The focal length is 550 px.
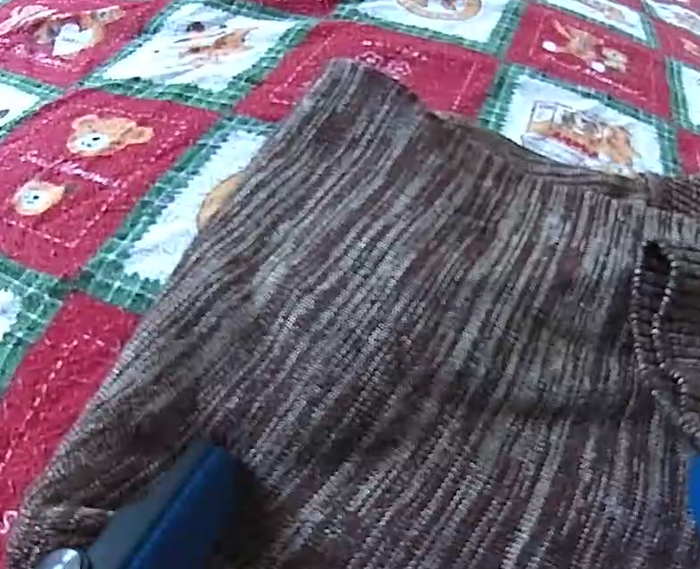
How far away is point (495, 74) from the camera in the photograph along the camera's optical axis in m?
0.236

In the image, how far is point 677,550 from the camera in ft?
0.313

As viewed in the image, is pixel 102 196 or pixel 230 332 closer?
pixel 230 332

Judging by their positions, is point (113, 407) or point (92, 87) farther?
point (92, 87)

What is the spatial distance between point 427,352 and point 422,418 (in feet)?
0.052

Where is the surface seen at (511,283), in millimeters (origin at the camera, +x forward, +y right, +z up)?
(136, 42, 0)

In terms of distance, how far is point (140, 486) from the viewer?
0.101m

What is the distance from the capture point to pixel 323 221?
0.147 m

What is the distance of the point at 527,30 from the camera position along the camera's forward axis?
273mm

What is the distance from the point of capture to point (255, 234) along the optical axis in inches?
5.68

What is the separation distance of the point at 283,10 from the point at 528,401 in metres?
0.246

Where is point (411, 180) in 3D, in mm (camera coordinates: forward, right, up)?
(156, 17, 30)

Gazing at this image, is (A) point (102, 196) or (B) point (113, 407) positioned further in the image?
(A) point (102, 196)

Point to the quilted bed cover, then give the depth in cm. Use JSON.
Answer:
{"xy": [31, 60], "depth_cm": 23.9}

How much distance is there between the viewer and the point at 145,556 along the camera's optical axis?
73mm

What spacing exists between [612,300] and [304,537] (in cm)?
10.0

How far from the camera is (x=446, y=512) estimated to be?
104 mm

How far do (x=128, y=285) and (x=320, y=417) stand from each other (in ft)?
0.240
